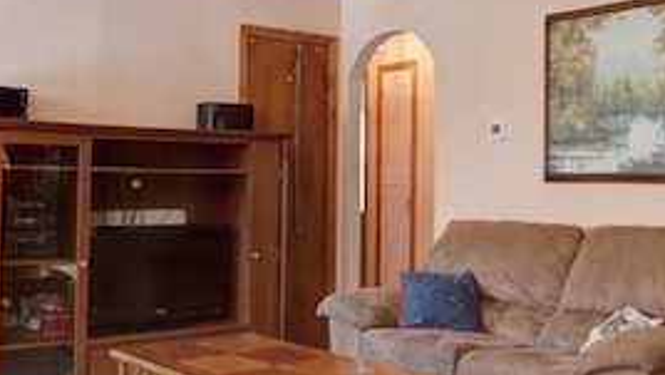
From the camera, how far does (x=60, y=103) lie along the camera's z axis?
4.62 meters

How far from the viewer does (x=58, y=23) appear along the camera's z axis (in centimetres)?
461

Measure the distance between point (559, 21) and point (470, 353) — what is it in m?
1.83

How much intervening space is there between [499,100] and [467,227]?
0.72m

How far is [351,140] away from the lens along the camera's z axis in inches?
228

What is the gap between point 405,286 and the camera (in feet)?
13.3

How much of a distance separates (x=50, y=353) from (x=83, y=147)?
1023 millimetres

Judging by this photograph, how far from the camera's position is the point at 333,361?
2.97 m

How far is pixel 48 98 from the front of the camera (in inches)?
180

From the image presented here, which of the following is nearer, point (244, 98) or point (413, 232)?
point (244, 98)

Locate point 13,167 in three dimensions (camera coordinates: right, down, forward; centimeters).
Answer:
(-152, -10, 404)

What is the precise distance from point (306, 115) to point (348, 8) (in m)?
0.79

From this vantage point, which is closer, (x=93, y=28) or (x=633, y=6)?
(x=633, y=6)

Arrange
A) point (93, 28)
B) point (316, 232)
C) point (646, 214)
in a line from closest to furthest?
point (646, 214) < point (93, 28) < point (316, 232)

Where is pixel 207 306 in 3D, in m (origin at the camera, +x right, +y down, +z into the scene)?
(-0.70, 0.67, 4.79)

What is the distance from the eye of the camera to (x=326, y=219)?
572 cm

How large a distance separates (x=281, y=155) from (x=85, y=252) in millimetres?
1291

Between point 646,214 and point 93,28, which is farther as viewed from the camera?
point 93,28

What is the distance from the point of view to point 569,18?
4189 mm

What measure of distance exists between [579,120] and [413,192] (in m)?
2.34

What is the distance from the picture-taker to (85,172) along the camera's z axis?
13.9 feet

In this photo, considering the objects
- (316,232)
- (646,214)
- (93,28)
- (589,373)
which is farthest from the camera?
(316,232)

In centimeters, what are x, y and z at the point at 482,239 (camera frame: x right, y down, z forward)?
(76, 26, 430)
